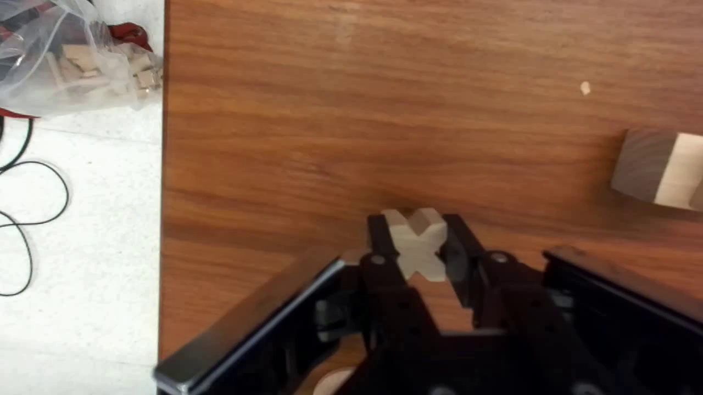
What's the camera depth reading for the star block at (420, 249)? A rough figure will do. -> 0.16 m
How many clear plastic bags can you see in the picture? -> Just one
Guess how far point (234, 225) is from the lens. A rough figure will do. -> 0.20 m
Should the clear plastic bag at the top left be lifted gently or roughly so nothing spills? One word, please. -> Gently
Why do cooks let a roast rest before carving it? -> Resting helps the meat hold on to its juices when it is sliced.
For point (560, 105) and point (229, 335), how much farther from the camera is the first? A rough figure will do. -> 0.09 m
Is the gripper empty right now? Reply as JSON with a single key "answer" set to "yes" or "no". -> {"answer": "no"}
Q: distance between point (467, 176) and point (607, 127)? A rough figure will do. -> 0.07 m
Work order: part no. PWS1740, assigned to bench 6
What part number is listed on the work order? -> PWS1740
